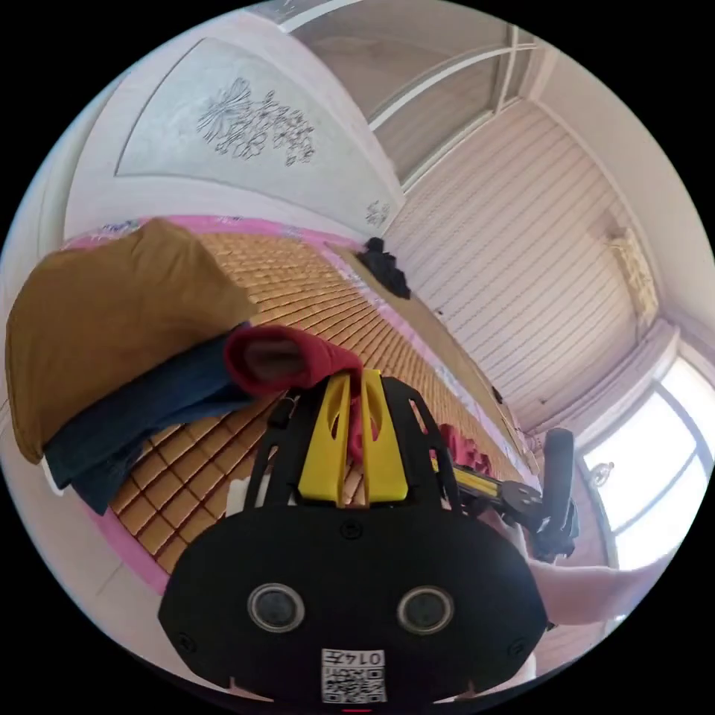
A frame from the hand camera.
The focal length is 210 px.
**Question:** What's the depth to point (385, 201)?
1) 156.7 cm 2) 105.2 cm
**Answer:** 2)

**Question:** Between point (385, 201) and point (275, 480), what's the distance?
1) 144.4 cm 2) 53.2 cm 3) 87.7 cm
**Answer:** 1)

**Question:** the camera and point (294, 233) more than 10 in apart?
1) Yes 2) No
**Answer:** 1)

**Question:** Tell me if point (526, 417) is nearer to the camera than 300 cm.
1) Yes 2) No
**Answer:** 1)

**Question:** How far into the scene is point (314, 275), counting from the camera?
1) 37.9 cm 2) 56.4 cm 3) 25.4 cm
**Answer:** 2)

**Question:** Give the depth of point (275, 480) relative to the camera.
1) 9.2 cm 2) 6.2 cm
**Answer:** 2)

